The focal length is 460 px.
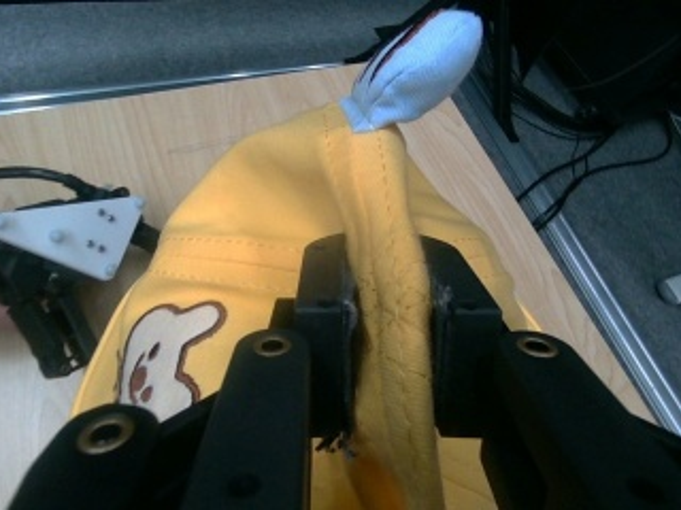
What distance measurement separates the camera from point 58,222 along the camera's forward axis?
249 mm

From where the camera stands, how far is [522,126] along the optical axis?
4.889 ft

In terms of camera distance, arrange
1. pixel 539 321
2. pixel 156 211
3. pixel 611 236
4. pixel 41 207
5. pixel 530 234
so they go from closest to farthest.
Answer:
1. pixel 41 207
2. pixel 156 211
3. pixel 539 321
4. pixel 530 234
5. pixel 611 236

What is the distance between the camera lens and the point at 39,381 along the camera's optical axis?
1.094 feet

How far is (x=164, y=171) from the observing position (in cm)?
43.6

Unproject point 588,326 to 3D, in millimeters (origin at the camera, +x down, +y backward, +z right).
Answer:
(71, -461, 245)

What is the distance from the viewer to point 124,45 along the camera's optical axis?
129.4cm

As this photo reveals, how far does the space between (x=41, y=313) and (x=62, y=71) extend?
1.208m

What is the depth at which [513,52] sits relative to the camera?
1587 millimetres

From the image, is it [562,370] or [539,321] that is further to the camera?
[539,321]

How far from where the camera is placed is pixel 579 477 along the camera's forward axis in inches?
1.92

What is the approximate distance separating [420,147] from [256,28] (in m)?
1.140

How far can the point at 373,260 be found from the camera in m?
0.086

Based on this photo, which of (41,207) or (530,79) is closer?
(41,207)

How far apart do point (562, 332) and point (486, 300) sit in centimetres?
42.2

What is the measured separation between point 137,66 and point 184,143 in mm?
1005

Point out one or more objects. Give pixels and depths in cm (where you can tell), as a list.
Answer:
- yellow cloth (390, 309): 8.2 cm
- blue ear (413, 69)

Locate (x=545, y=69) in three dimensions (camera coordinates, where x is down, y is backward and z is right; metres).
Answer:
(-0.655, -1.630, 0.721)
